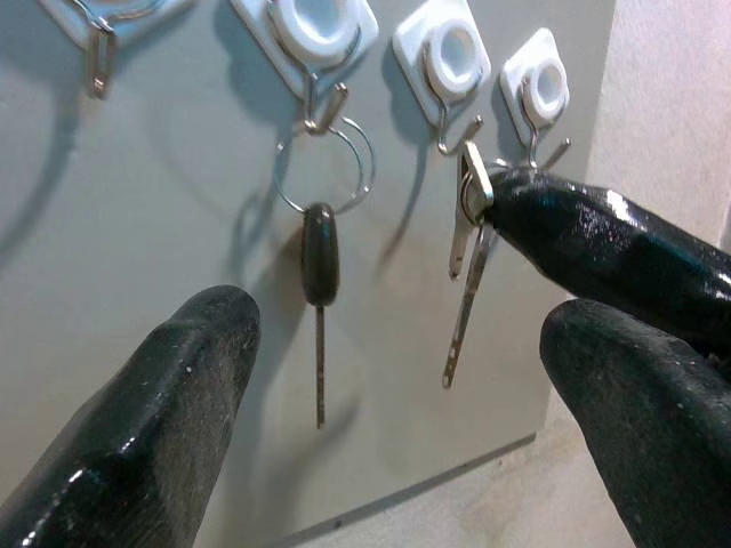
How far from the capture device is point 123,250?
5.47 inches

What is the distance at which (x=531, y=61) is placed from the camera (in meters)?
0.220

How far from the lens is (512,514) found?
0.317 meters

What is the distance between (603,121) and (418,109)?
0.159 m

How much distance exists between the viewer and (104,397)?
0.063 m

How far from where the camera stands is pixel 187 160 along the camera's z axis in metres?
0.143

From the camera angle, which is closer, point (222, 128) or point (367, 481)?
point (222, 128)

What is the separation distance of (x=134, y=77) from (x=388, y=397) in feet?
0.531

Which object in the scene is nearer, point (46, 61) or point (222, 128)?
point (46, 61)

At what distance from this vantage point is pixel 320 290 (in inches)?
6.09

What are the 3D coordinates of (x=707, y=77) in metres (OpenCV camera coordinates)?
(0.262, -0.157, 0.357)

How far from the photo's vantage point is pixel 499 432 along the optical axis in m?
0.281

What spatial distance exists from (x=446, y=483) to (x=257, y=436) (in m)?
0.133

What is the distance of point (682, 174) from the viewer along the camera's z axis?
0.368m

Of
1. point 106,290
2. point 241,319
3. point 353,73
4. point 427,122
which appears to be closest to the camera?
point 241,319

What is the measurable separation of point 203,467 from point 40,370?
0.092 meters

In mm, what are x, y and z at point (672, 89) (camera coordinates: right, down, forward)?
(217, -136, 330)

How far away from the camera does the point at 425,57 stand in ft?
0.591

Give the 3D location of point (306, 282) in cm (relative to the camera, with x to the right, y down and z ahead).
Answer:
(-2.2, 0.2, 15.6)

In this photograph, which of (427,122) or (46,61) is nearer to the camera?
(46,61)

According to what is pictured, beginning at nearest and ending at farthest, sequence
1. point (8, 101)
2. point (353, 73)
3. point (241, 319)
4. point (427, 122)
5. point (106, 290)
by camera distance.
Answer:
point (241, 319)
point (8, 101)
point (106, 290)
point (353, 73)
point (427, 122)

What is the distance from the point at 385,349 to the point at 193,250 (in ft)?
0.317

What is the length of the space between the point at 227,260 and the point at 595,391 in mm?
119
